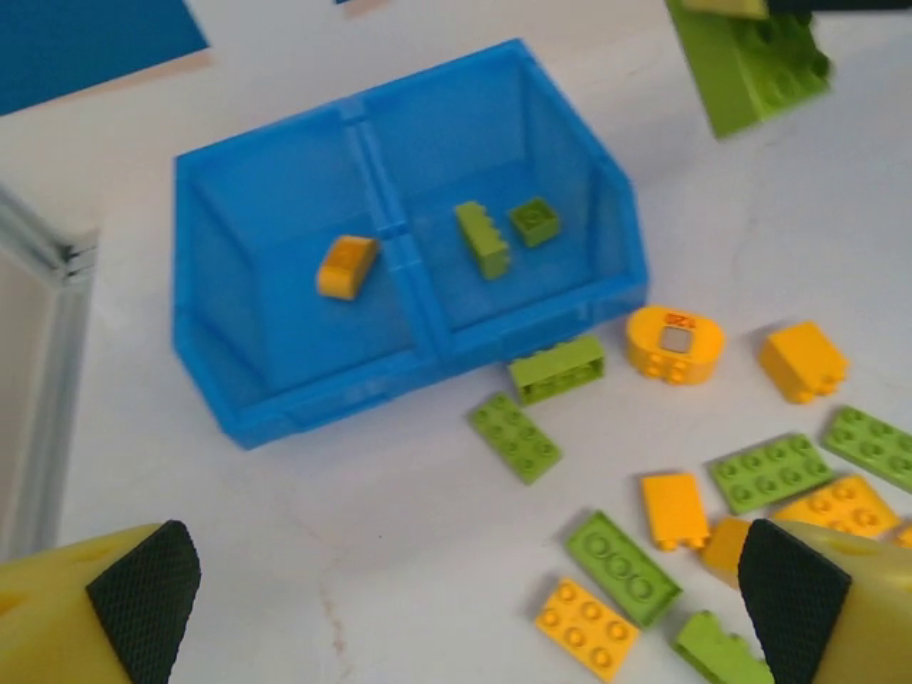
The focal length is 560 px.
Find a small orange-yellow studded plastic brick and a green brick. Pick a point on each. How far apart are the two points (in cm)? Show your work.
Small orange-yellow studded plastic brick: at (574, 619), depth ≈ 30.9 cm
Green brick: at (629, 576), depth ≈ 32.3 cm
Difference in the image plane ≈ 3.9 cm
Depth difference = 32.3 − 30.9 = 1.4 cm
Distance = √(difference in the image plane² + depth difference²) = √(3.9² + 1.4²) = 4.1 cm
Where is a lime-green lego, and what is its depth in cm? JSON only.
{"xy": [755, 67], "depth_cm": 17.2}
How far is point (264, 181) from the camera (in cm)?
48.7
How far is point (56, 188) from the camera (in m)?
0.583
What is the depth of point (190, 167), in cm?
45.4
